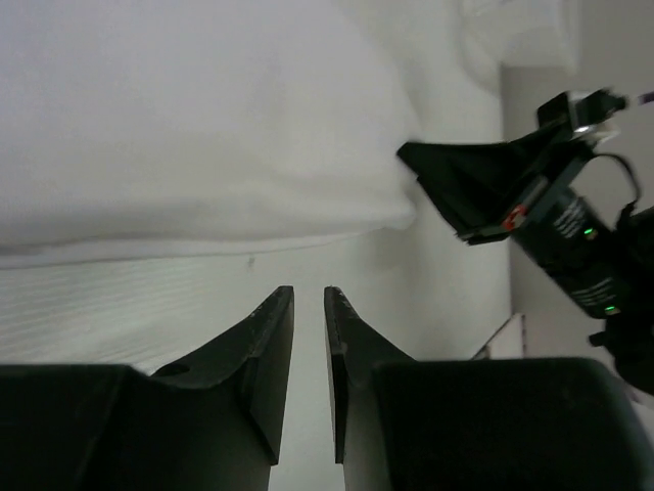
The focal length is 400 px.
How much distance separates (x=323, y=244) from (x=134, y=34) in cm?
15.9

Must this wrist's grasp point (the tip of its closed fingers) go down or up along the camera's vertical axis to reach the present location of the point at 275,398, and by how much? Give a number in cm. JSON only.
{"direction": "down", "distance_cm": 1.9}

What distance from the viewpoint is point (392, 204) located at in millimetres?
326

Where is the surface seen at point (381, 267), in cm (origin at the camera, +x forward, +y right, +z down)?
(33.5, 5.2, 1.4)

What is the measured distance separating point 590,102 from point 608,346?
18.8cm

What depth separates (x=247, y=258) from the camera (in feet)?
0.717

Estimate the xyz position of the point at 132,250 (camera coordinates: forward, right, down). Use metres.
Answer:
(0.168, -0.079, 0.000)

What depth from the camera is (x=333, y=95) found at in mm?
281

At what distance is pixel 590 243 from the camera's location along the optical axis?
11.20 inches

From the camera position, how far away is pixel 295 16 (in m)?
0.249

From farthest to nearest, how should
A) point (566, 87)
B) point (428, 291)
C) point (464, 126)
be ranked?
point (566, 87) → point (464, 126) → point (428, 291)

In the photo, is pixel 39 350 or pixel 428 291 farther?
pixel 428 291

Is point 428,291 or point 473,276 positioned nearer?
point 428,291

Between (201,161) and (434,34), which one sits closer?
(201,161)

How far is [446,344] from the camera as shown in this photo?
452 mm

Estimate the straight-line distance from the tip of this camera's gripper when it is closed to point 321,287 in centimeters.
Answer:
12.1

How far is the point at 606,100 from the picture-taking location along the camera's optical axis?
29.9 centimetres

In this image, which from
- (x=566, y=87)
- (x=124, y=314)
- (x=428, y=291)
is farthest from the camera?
(x=566, y=87)

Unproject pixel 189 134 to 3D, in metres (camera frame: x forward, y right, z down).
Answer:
(0.189, -0.062, -0.055)

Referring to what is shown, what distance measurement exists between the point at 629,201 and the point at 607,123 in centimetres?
38.5

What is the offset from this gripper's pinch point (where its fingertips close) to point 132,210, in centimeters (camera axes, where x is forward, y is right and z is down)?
(1.8, -7.4, -3.4)

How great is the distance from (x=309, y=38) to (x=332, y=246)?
13.8 centimetres

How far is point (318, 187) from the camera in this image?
0.877 ft

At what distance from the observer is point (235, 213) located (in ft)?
0.694

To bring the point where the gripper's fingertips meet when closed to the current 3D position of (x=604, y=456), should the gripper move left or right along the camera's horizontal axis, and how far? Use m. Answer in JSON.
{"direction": "right", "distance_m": 0.026}

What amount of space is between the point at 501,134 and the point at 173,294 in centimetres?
61.9
